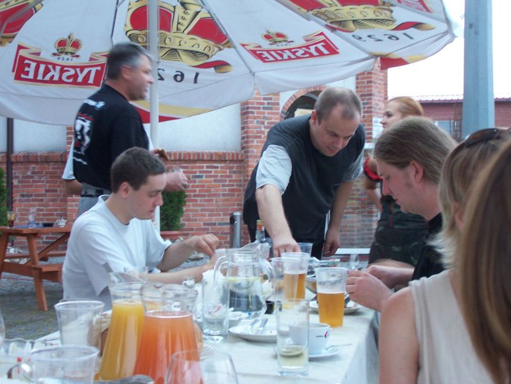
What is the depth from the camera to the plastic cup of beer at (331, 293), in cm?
225.4
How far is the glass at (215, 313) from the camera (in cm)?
206.2
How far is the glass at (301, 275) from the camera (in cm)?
261.7
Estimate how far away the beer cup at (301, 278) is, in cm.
261.7
